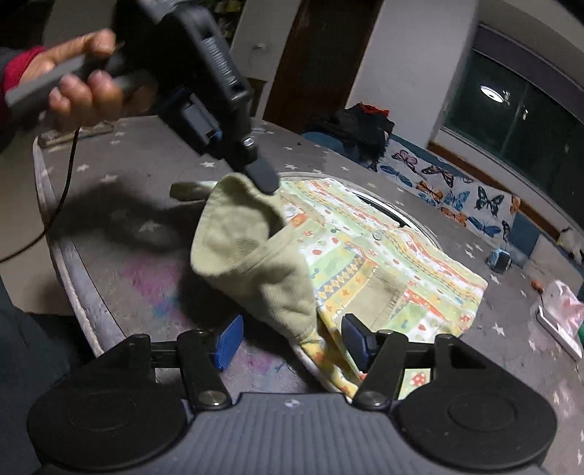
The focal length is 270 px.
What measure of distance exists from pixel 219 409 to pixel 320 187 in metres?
0.429

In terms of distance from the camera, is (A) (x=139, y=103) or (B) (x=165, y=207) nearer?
(A) (x=139, y=103)

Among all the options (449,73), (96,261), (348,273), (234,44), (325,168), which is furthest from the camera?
(234,44)

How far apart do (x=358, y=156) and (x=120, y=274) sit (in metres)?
1.865

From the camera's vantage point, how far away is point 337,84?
2.148 m

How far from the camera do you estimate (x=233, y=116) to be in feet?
0.504

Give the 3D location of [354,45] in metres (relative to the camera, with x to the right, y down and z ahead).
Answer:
(0.582, -1.902, 1.908)

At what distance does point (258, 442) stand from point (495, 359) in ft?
0.999

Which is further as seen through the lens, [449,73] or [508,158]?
[508,158]

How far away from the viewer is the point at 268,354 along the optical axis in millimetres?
171

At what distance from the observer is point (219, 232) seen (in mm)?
170

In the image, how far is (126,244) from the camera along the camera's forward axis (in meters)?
0.209

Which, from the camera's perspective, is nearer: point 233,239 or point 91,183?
point 233,239

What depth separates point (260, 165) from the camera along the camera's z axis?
0.183 metres

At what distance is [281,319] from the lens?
156 mm

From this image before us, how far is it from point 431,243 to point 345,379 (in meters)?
0.322

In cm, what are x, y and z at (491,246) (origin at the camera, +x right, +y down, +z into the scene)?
(50.2, -1.6, 54.8)

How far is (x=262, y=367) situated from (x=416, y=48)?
2491 millimetres

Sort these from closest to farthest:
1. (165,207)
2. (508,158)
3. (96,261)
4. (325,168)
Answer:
1. (96,261)
2. (165,207)
3. (325,168)
4. (508,158)

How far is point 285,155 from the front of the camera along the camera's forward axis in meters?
0.552

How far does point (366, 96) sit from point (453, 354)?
8.004 feet

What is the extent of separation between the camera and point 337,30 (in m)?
1.946

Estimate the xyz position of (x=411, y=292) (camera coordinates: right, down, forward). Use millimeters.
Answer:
(130, 43, 272)
